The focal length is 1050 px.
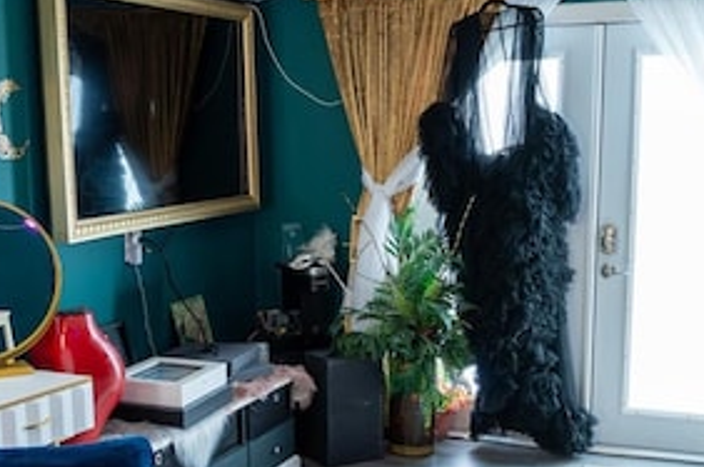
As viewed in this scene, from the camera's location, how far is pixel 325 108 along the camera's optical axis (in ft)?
17.4

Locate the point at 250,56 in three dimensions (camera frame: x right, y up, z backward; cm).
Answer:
(-49, 85, -513)

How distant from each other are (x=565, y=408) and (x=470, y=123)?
1375 mm

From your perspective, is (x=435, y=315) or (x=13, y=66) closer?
(x=13, y=66)

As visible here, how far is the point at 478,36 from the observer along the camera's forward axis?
4.84 metres

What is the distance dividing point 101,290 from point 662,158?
8.34 ft

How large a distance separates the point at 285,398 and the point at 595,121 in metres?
1.88

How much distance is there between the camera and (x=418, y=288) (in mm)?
4722

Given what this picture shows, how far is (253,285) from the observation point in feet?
18.0

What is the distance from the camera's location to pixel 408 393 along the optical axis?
4.85m

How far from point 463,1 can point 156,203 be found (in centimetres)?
169

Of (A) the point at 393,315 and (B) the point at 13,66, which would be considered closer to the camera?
(B) the point at 13,66

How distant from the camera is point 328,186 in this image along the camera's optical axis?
5.34 m

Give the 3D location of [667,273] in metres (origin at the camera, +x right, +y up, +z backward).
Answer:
(1.43, -0.19, -4.88)

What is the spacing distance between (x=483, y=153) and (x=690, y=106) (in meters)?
0.91

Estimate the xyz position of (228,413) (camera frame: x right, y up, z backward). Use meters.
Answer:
(-0.48, -0.70, -4.03)

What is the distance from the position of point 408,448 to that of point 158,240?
1.50 metres

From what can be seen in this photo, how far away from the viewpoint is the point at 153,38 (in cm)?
434

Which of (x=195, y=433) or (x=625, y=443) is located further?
(x=625, y=443)

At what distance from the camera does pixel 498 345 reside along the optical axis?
4825mm

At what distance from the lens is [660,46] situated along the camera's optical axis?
4.68m
